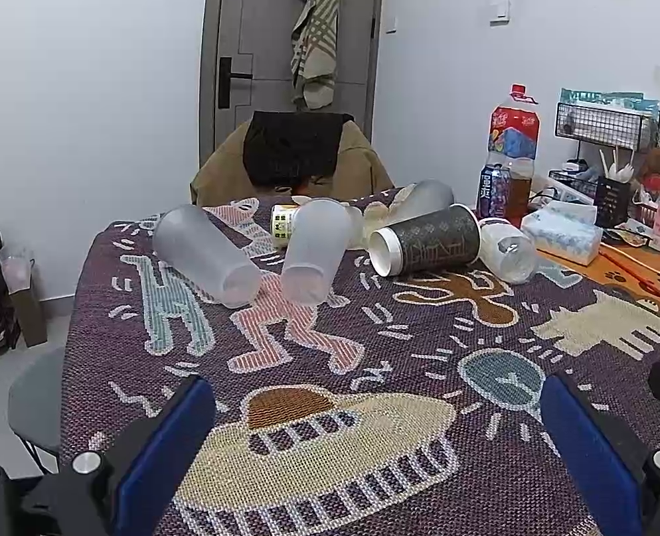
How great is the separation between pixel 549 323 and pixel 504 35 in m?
1.256

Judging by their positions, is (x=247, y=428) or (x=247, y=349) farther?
(x=247, y=349)

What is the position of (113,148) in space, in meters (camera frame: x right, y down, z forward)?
(-0.987, -0.525, 1.603)

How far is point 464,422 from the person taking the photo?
11.55 inches

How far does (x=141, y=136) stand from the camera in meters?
1.641

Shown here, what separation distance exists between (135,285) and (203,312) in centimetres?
10.8

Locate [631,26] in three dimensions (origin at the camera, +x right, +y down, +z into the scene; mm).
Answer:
(834, -696, 767)

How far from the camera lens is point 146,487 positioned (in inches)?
2.91

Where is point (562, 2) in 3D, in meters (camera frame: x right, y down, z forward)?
(0.723, -0.867, 0.949)

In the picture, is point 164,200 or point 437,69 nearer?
point 437,69

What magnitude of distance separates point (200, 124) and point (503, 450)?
6.007 ft

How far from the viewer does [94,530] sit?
0.172 ft

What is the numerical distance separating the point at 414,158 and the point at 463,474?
5.756ft

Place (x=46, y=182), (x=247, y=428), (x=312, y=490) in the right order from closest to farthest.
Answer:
(x=312, y=490) < (x=247, y=428) < (x=46, y=182)

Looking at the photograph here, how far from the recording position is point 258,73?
175.5 centimetres

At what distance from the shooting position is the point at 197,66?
162.1 centimetres

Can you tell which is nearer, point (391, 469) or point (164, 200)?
point (391, 469)

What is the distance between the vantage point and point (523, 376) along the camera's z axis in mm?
342

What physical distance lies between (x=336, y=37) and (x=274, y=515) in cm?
207.7

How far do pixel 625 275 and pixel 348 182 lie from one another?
779 mm

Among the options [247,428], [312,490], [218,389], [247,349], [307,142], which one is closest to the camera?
[312,490]

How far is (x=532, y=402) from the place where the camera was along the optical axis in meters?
0.309

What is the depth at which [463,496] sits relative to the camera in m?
0.229
